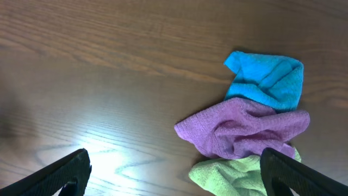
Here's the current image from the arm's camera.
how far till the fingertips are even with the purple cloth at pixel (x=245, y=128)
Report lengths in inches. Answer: Looks like 8.3 in.
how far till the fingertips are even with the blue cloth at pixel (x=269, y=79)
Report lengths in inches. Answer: Looks like 11.0 in.
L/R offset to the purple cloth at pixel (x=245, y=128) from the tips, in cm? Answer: It's 13.9 cm right.
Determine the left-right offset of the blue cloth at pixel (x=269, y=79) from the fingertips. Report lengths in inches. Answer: Something like 8.0 in right.
